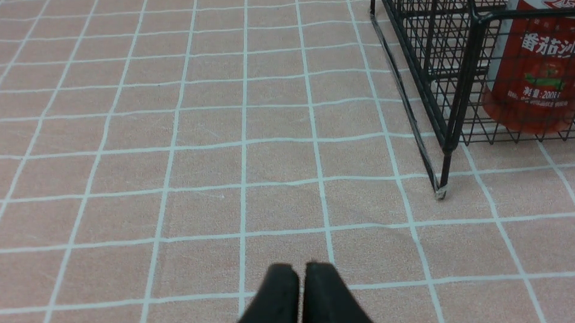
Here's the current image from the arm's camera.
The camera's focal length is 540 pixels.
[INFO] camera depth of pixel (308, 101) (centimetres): 40.5
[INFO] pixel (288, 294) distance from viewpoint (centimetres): 9.8
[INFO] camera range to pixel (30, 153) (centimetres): 36.5
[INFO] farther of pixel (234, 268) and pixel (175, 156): pixel (175, 156)
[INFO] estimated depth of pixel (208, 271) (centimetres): 28.9
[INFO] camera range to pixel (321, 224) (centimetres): 31.3
